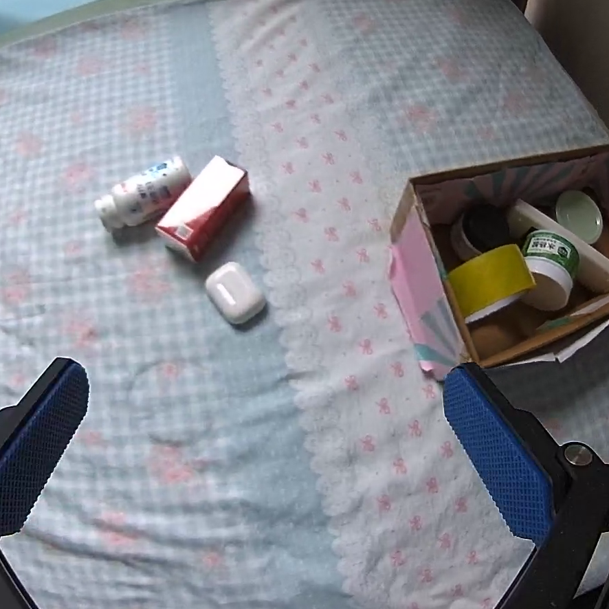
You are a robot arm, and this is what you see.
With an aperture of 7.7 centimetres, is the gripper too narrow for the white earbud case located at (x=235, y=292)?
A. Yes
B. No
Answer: B
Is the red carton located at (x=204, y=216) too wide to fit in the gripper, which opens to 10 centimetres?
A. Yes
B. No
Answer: B
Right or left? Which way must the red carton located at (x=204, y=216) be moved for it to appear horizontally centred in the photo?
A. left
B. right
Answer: B
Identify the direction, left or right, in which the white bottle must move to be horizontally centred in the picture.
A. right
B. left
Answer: A
